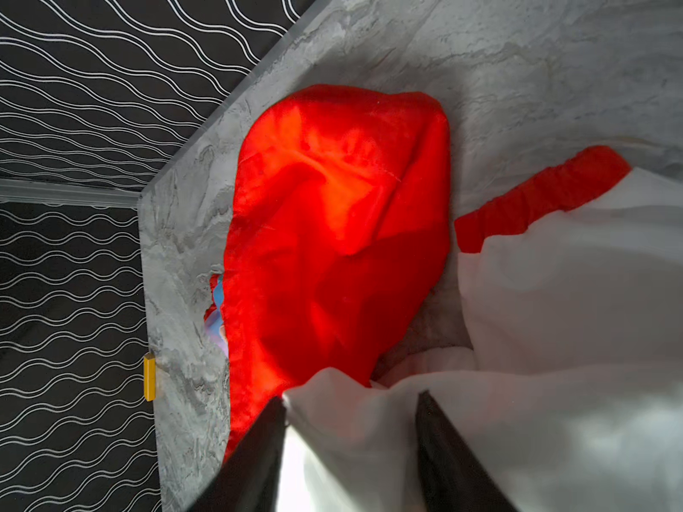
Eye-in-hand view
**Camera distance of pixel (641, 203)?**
Approx. 0.128m

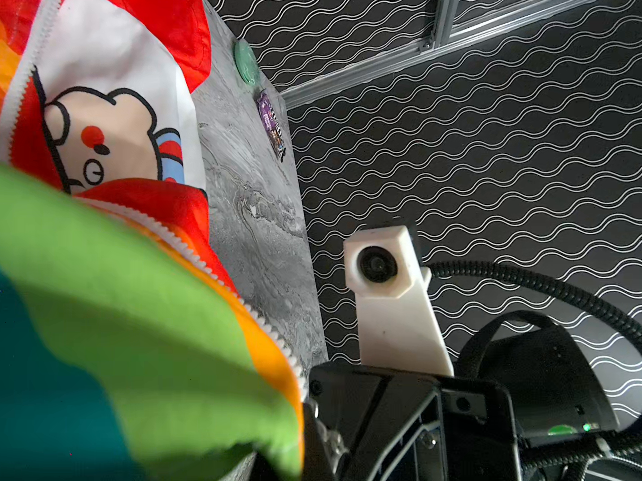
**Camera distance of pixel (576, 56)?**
Approx. 0.652m

